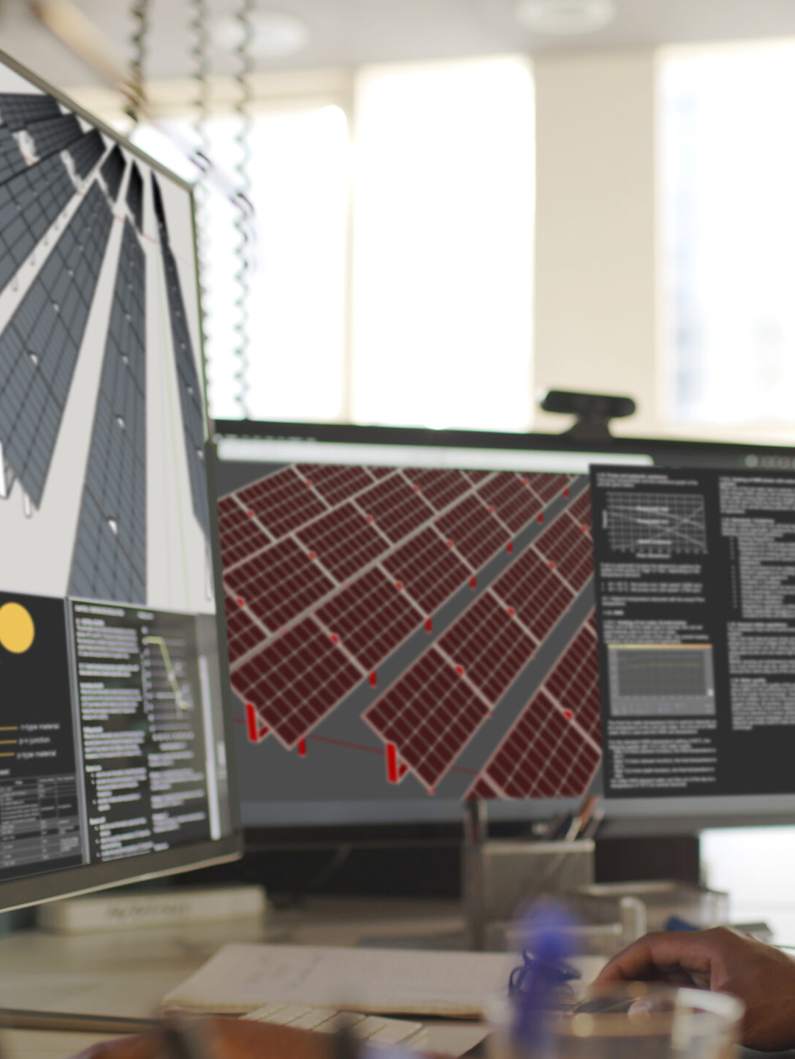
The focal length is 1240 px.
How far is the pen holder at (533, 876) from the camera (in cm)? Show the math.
Edges: (463, 880), (593, 880)
Actual span ≈ 11.6 cm
Apparent span = 593 - 463 = 130 px
Depth = focal length · actual span / apparent span = 1240 · 11.6 / 130 = 110.6 cm
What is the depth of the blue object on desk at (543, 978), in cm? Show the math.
Edges: (560, 904), (524, 1056)
Actual span ≈ 4.8 cm
Apparent span = √((560 - 524)² + (1056 - 904)²) = 156 px
Depth = focal length · actual span / apparent span = 1240 · 4.8 / 156 = 38.2 cm
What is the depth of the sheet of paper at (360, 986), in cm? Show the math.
Edges: (183, 980), (507, 986)
Actual span ≈ 22.8 cm
Apparent span = √((507 - 183)² + (986 - 980)²) = 324 px
Depth = focal length · actual span / apparent span = 1240 · 22.8 / 324 = 87.3 cm
